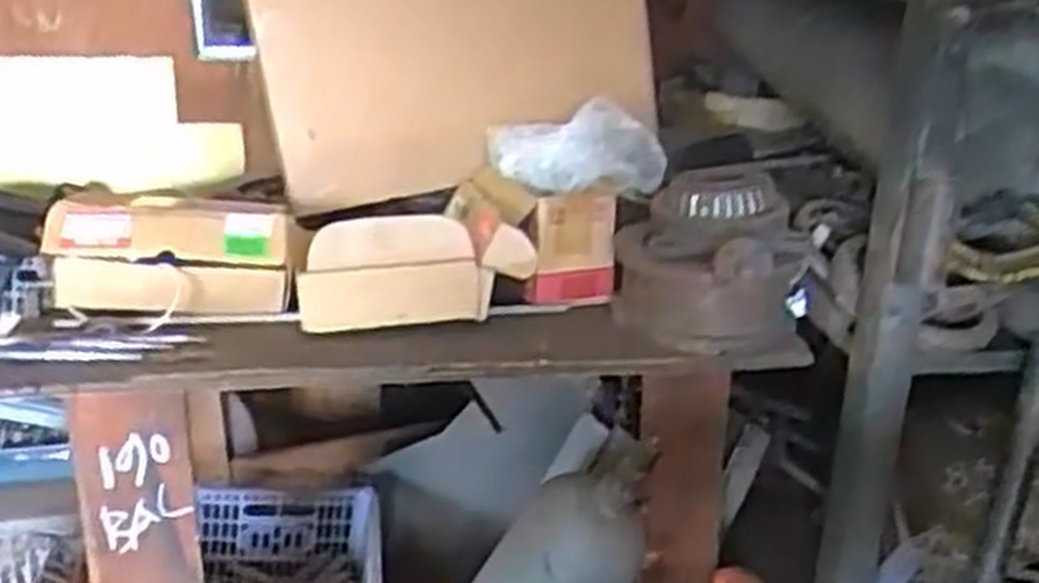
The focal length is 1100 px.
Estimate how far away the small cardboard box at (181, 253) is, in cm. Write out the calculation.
Edge pixels: (40, 252), (289, 260)
True size: about 29.4 cm
Size in the image = sqrt((289 - 40)^2 + (260 - 252)^2) = 249 px
Distance = focal length * true size / size in the image = 1100 * 29.4 / 249 = 129.9 cm
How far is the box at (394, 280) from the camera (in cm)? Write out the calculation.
Edge pixels: (296, 291), (493, 273)
True size: about 23.3 cm
Size in the image = sqrt((493 - 296)^2 + (291 - 273)^2) = 198 px
Distance = focal length * true size / size in the image = 1100 * 23.3 / 198 = 129.4 cm
